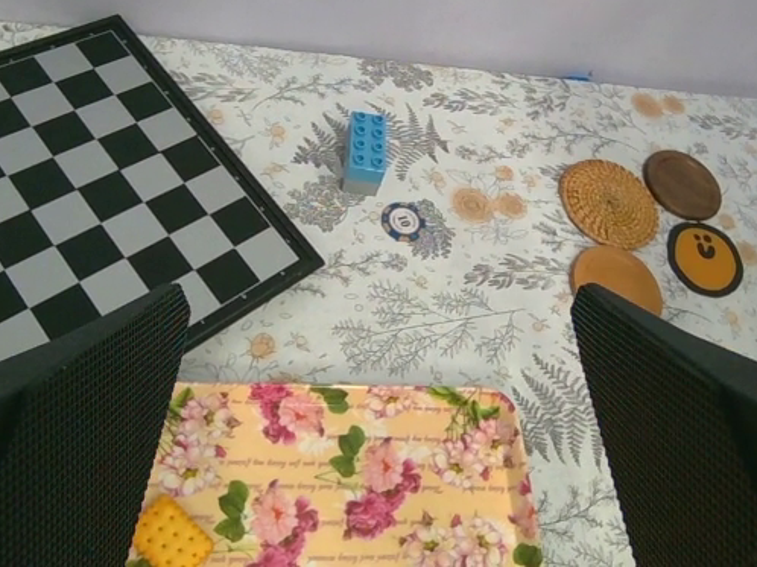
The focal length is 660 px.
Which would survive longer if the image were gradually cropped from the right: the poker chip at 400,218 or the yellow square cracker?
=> The yellow square cracker.
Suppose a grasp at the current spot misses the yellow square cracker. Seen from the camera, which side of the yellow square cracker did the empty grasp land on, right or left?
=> Right.
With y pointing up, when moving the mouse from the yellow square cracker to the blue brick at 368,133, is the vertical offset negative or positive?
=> Positive.
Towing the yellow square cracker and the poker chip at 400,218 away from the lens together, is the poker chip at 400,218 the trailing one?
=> No.
